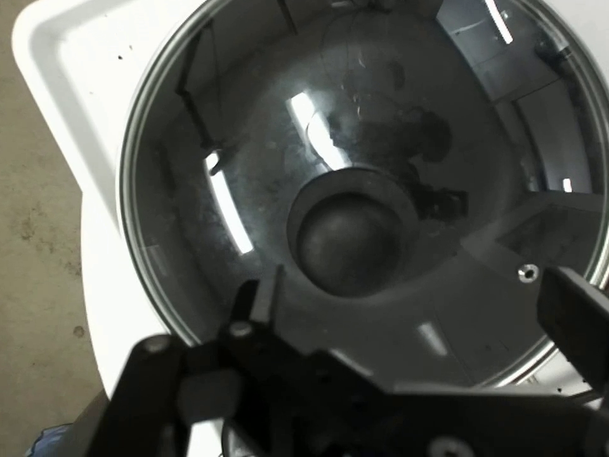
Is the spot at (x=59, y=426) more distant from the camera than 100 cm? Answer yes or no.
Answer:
Yes
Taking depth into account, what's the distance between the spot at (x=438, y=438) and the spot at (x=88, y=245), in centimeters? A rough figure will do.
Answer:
Around 39 cm
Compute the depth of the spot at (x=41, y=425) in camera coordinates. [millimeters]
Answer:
Around 1543 mm
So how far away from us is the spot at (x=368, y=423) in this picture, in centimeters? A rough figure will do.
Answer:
Around 8 cm
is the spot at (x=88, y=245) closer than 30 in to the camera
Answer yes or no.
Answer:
Yes
